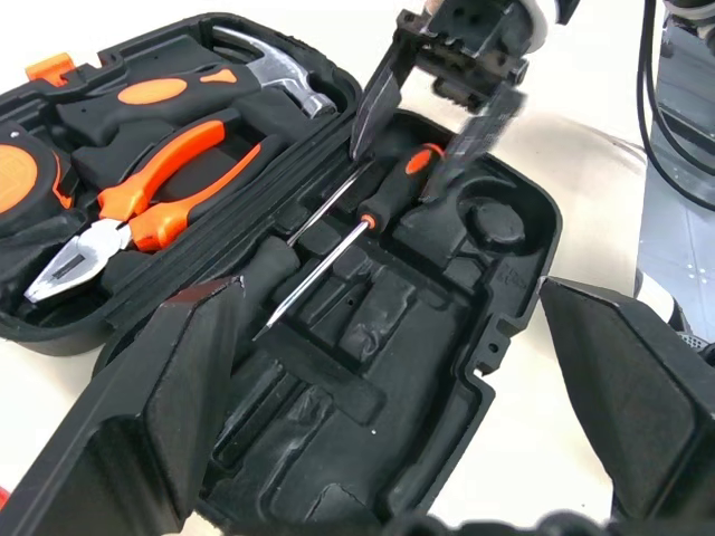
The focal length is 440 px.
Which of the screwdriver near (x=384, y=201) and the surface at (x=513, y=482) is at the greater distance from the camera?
The screwdriver near (x=384, y=201)
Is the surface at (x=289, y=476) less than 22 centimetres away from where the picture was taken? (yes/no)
Yes
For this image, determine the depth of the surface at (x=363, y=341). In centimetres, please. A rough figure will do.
About 20 centimetres
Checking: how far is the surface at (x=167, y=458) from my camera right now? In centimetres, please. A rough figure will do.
About 6 centimetres
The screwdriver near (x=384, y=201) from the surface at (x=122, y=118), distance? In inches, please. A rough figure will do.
About 6 inches
